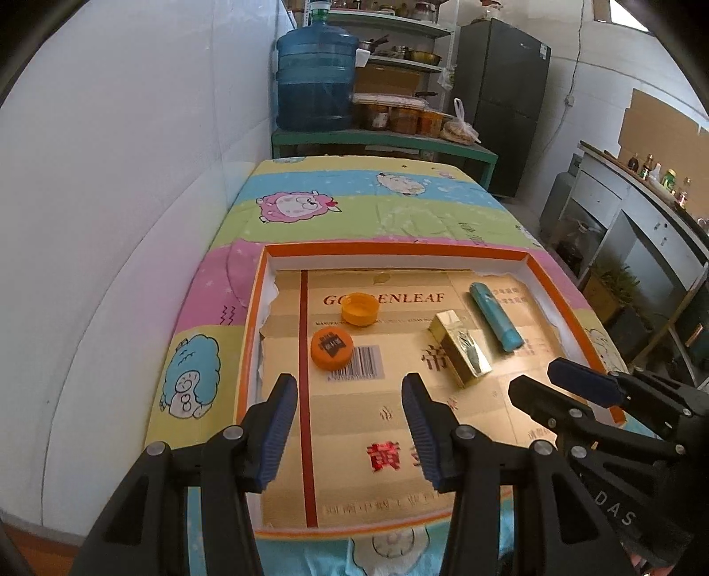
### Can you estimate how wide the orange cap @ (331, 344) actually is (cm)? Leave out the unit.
2.9

